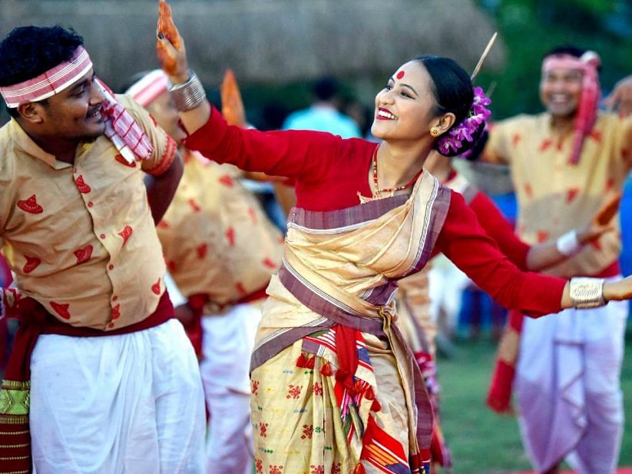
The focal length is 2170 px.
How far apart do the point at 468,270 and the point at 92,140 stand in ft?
4.72

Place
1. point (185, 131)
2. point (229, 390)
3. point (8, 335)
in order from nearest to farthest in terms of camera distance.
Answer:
1. point (185, 131)
2. point (229, 390)
3. point (8, 335)

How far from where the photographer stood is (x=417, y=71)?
25.2ft

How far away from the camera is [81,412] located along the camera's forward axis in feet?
25.5

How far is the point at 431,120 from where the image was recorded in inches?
301

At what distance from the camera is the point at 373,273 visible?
24.7 ft

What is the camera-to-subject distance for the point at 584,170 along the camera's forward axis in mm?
12205

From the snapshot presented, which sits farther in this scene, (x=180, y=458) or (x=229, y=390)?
(x=229, y=390)

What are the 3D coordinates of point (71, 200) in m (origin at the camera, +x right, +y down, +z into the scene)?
(-0.86, -0.13, 7.59)

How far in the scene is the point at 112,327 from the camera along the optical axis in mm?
7984

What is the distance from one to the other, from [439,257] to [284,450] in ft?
49.3

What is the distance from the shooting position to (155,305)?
8262 millimetres

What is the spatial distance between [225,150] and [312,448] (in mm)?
1063

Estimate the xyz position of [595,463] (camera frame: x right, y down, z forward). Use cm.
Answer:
(156, 126, 1212)

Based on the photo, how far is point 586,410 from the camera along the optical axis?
1227 centimetres

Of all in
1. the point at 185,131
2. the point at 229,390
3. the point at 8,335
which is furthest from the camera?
the point at 8,335

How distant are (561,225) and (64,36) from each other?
17.3 ft

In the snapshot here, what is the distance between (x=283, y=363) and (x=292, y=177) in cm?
66

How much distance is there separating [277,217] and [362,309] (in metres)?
14.7

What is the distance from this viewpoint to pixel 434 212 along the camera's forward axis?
24.9ft

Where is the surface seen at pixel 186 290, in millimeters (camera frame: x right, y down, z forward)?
(-664, 273, 11161)

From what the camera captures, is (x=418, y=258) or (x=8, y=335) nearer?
(x=418, y=258)

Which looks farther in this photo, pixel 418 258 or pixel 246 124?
pixel 246 124
